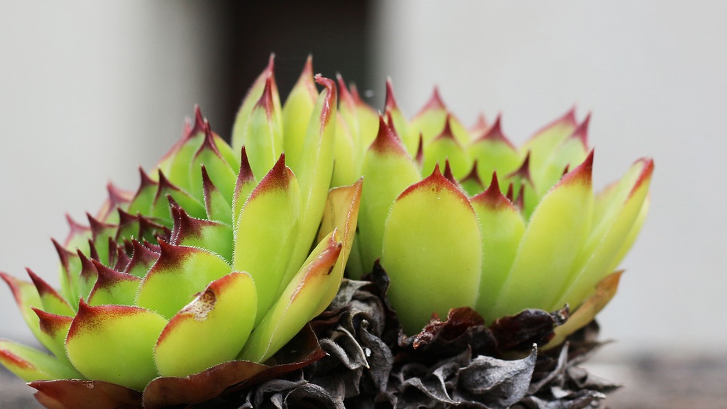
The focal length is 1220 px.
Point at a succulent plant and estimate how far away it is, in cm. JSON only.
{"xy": [195, 265], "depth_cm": 20.5}
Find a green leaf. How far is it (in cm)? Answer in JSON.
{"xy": [314, 176], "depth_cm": 20.9}
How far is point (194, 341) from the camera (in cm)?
20.2
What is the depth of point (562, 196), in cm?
22.0
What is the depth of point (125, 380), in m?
0.21
